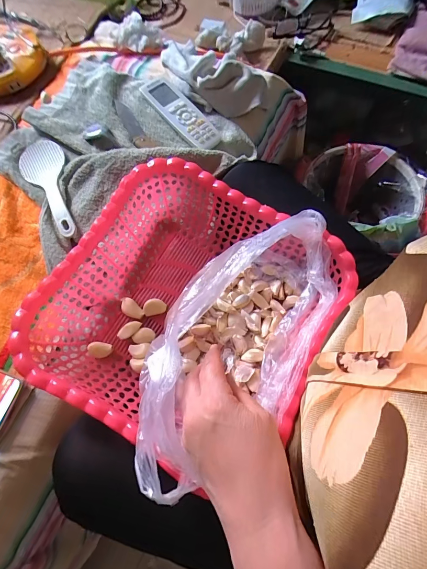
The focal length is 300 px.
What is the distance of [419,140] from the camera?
917 millimetres

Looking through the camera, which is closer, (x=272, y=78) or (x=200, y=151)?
(x=200, y=151)

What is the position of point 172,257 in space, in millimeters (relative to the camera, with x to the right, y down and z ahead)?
(-61, -41, 445)

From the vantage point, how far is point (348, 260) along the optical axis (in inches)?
14.00

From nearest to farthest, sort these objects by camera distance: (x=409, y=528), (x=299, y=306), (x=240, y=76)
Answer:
(x=409, y=528) < (x=299, y=306) < (x=240, y=76)

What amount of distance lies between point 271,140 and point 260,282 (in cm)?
34.5

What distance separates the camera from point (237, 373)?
1.204 ft

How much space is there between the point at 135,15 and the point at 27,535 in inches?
33.70

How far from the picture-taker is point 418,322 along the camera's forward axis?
197 mm

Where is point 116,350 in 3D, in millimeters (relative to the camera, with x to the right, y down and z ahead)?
(-127, 87, 396)

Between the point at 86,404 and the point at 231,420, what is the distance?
158 millimetres

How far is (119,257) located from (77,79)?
15.42 inches

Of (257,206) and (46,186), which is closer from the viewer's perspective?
(257,206)

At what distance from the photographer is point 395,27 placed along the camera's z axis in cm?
64.2

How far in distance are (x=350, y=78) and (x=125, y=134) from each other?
1.680ft

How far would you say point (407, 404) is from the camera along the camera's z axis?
0.573 ft

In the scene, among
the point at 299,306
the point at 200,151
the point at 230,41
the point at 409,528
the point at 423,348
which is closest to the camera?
the point at 409,528

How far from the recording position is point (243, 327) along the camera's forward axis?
1.303 feet

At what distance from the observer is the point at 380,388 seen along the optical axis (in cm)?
19.5

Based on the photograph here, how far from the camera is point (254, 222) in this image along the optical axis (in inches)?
15.50

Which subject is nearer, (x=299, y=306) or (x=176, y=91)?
(x=299, y=306)

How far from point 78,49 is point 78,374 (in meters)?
0.631

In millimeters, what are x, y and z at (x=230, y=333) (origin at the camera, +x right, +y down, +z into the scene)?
(22, 64, 388)
